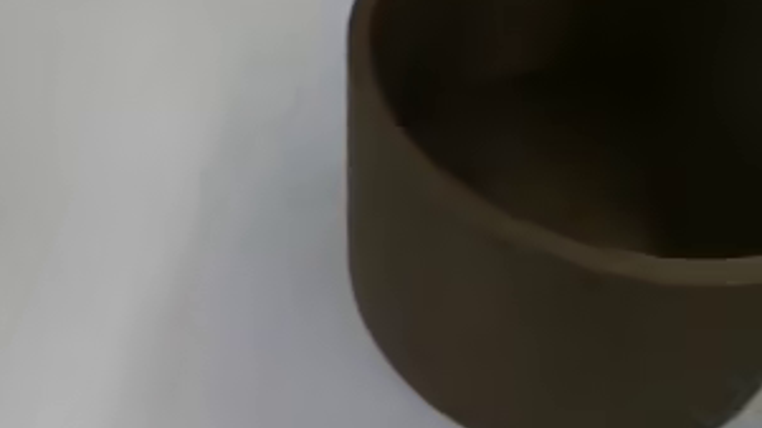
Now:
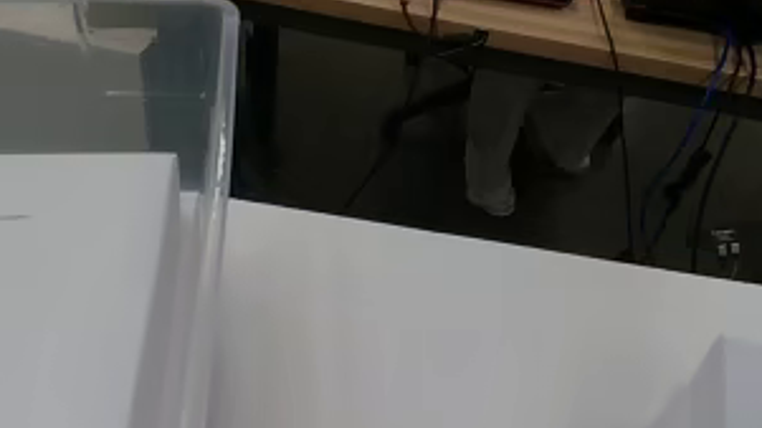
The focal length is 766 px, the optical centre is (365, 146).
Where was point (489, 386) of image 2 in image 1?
[117, 100]
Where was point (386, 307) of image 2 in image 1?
[7, 52]
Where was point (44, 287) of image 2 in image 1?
out of view
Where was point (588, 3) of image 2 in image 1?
out of view
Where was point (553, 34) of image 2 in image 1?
out of view
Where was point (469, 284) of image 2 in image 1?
[111, 14]
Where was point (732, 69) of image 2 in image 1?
out of view
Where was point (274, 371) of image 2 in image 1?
out of view
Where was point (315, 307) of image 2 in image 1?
out of view
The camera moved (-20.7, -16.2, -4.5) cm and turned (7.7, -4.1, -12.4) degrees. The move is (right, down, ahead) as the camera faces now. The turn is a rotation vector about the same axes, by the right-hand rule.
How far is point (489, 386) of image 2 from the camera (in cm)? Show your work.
In image 1: (117, 100)
Lens distortion: small
Without the rotation = (117, 100) rotated by (-7.7, 4.1, 12.4) degrees = (181, 157)
Parallax in x = 181 - 489 = -308 px
Pixels from centre = 181 - 365 = -184 px
Depth = (focal length · move right - pixels from centre · move ahead) / parallax = (766 · (-20.7) - (-184) · (-4.5)) / (-308) = (-15856.2 - 828) / (-308) = -16684.2 / (-308) = 54.2 cm
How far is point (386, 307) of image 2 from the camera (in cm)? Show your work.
In image 1: (7, 52)
Lens distortion: small
Without the rotation = (7, 52) rotated by (-7.7, 4.1, 12.4) degrees = (92, 90)
Parallax in x = 92 - 386 = -294 px
Pixels from centre = 92 - 365 = -273 px
Depth = (focal length · move right - pixels from centre · move ahead) / parallax = (766 · (-20.7) - (-273) · (-4.5)) / (-294) = (-15856.2 - 1228.5) / (-294) = -17084.7 / (-294) = 58.1 cm
